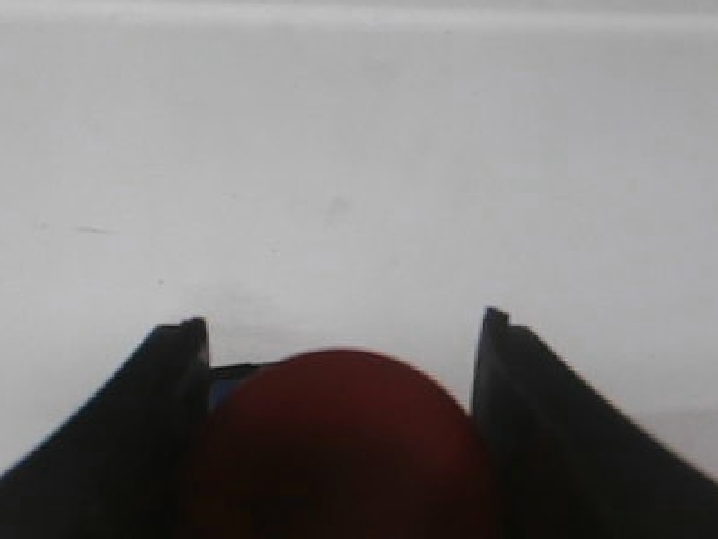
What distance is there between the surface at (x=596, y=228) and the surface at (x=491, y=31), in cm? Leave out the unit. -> 7.7
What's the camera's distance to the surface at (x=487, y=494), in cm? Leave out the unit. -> 9.7
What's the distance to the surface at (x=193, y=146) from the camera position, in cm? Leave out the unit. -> 28.0
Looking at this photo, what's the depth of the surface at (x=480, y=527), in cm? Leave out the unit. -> 9.5
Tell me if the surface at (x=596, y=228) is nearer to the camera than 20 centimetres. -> no
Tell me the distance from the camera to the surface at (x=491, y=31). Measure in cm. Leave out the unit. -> 30.8
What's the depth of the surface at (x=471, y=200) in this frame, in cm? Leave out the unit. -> 29.6
